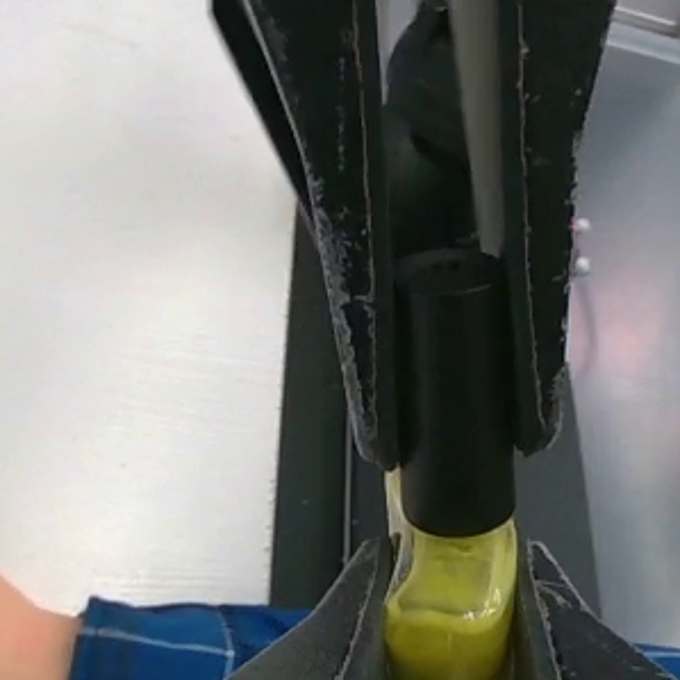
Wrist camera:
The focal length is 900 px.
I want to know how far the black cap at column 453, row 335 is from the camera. 4.2 inches.
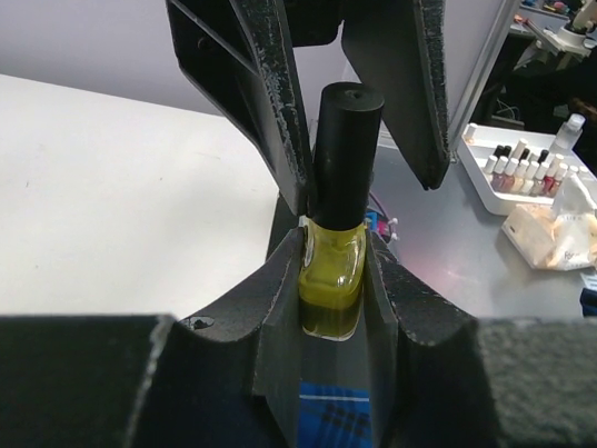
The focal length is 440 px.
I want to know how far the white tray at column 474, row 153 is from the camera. 35.5 inches.
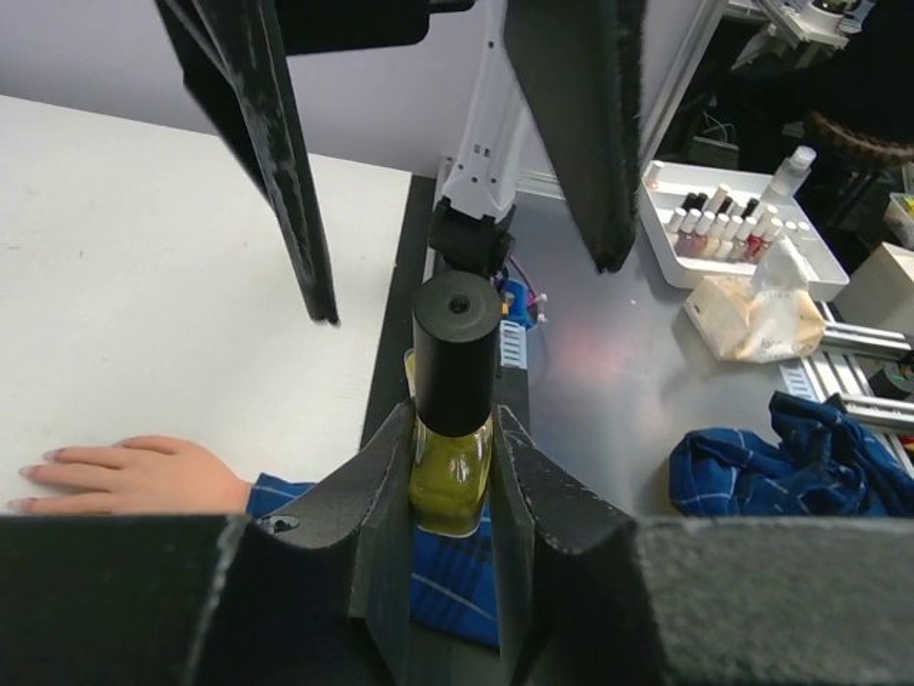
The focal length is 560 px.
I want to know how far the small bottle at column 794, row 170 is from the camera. 33.6 inches.
